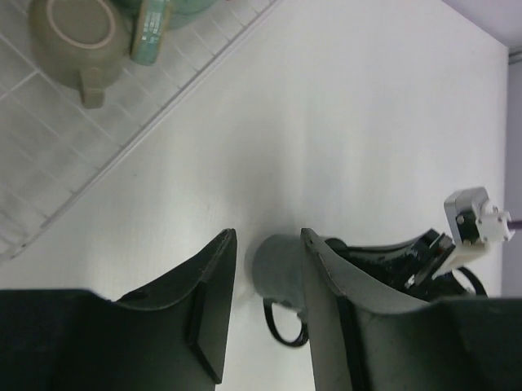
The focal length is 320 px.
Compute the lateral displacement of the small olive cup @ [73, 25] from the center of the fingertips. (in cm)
left: 12.9 cm

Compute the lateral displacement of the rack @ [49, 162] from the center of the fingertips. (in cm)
left: 19.6 cm

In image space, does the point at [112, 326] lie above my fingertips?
no

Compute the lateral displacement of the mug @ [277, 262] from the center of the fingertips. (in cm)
right: 1.2 cm

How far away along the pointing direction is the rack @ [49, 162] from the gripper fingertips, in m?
0.122 m

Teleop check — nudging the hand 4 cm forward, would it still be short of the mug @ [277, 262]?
yes

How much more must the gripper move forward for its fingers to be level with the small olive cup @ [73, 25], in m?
0.138 m

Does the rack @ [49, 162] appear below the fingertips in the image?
no

